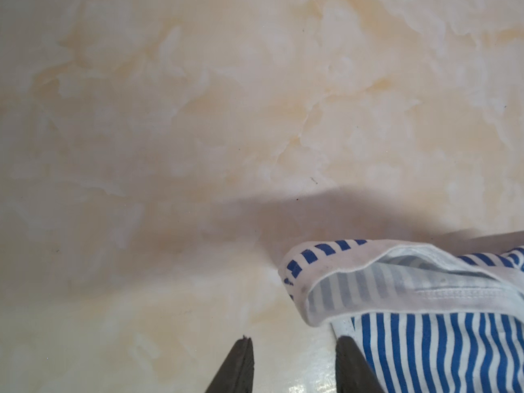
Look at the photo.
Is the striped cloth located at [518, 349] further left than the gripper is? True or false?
false

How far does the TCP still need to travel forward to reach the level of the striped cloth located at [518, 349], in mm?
About 50 mm along the axis.

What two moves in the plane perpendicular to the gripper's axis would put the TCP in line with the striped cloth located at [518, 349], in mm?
Move the gripper 143 mm right and 64 mm down.

